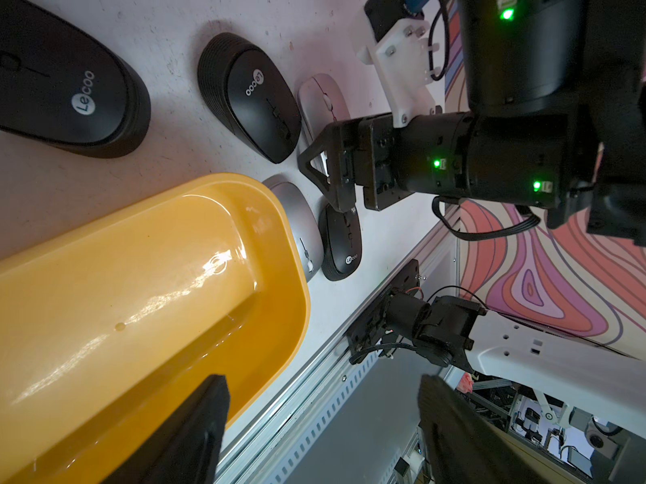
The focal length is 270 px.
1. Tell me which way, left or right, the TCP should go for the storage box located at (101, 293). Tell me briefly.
I'd say left.
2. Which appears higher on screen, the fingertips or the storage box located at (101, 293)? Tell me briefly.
The storage box located at (101, 293) is higher in the picture.
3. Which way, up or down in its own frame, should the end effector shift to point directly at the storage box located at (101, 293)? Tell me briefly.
Move the gripper down.
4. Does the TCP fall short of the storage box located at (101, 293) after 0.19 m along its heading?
nope
